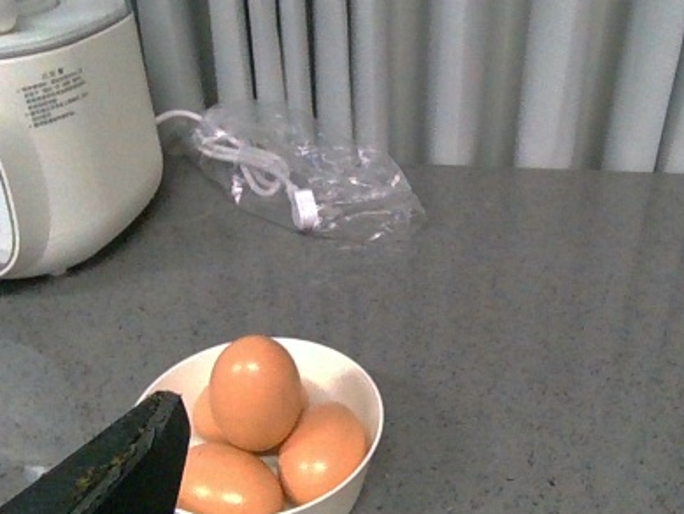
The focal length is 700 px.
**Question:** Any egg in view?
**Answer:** Yes.

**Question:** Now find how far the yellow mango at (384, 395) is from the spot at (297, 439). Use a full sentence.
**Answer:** The camera can't see the yellow mango from here.

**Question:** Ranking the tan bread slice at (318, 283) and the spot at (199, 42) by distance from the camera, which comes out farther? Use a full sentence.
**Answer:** I can't spot any tan bread slice.

